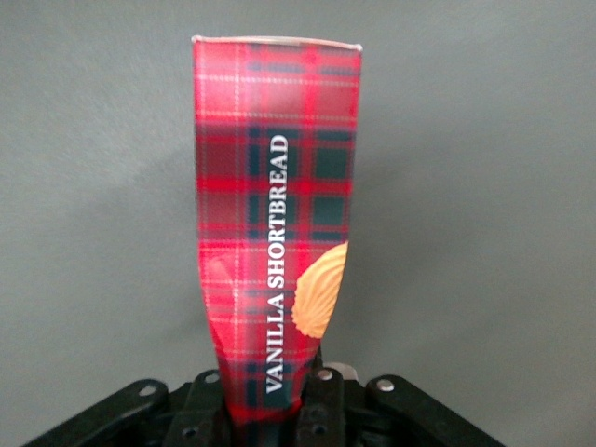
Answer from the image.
**Farther one, the point at (576, 206) or the point at (232, 20)?**
the point at (576, 206)

**How far off is the point at (511, 58) from whoever took this picture in cm? Round it.**
25 centimeters

**Is the point at (264, 302) out past 13 centimeters from the camera? Yes or no?**
no

**The point at (272, 349) and the point at (397, 231): which of them is farther from the lens?**
the point at (397, 231)

**Is the point at (277, 283) less than 4.9 centimeters out from the lens? Yes or no?**
no

